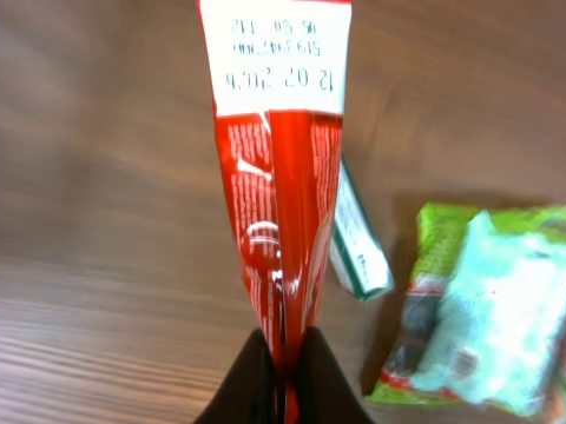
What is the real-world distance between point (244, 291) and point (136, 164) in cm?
11.0

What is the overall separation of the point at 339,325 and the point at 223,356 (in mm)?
86

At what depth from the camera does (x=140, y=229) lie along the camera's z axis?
24.5 centimetres

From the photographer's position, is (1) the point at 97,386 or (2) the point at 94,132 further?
(1) the point at 97,386

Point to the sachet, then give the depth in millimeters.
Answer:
(278, 224), 84 millimeters

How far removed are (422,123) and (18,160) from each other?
0.862ft

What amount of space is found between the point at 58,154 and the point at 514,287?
0.30 metres

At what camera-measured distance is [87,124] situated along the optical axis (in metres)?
0.23

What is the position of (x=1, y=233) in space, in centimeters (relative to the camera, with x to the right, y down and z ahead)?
(-16.9, 1.3, 23.0)

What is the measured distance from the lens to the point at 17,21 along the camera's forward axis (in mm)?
216

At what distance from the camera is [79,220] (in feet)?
0.78

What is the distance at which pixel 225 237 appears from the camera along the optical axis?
10.10 inches

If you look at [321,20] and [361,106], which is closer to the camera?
[321,20]

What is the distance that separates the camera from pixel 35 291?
23.9cm

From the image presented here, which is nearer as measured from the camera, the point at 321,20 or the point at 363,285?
the point at 321,20

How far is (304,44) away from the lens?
0.284ft

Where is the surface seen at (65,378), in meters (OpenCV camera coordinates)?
(-0.143, 0.109, 0.250)

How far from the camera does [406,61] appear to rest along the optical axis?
264 millimetres
